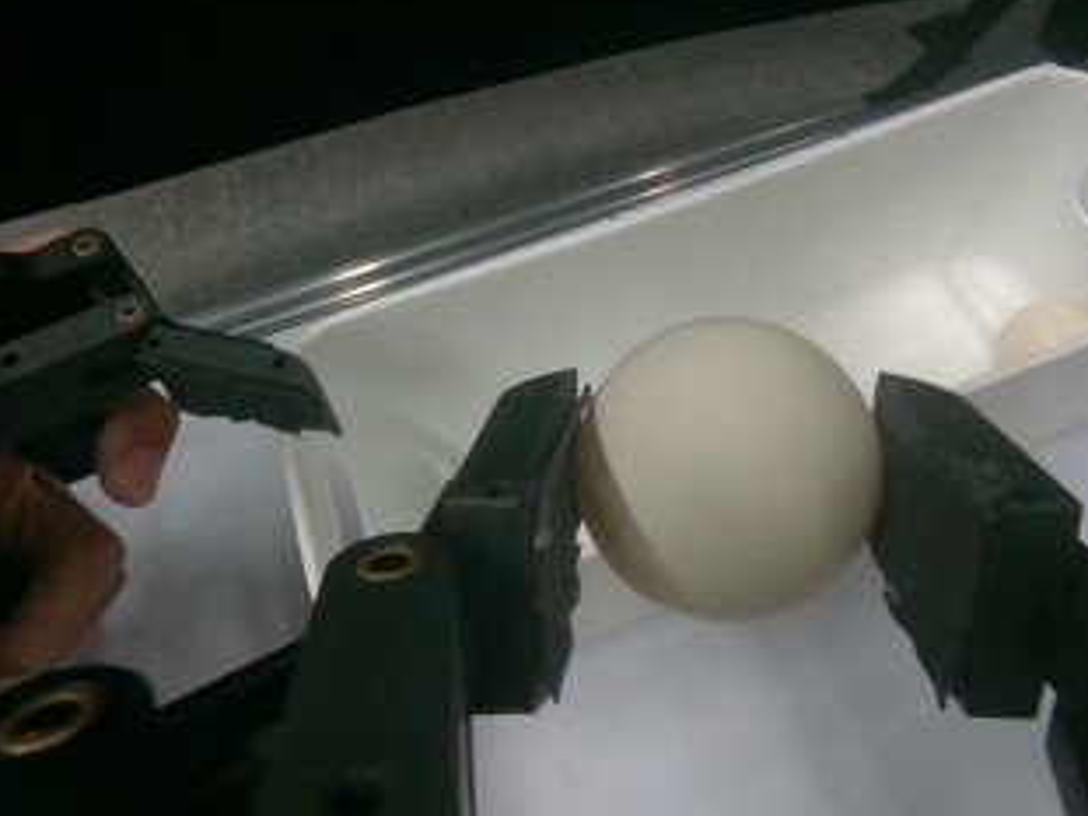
Say the white bin @ (1019, 194) is blown leftward. Does it drift toward the edge or the middle of the image?
the middle

If you cut the photo in half but wanted to keep the smooth cream ball @ (729, 460), which half would you throw away, left or right?
left

